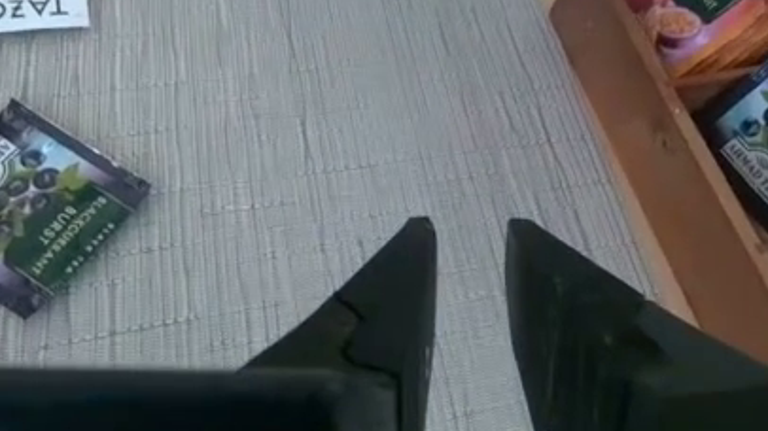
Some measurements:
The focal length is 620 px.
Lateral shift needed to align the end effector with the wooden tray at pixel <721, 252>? Right: 11.2 cm.
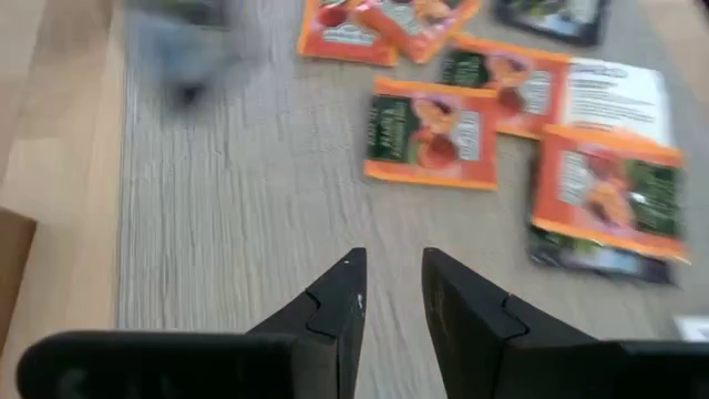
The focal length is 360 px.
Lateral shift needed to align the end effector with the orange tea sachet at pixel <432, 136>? Right: 3.2 cm.
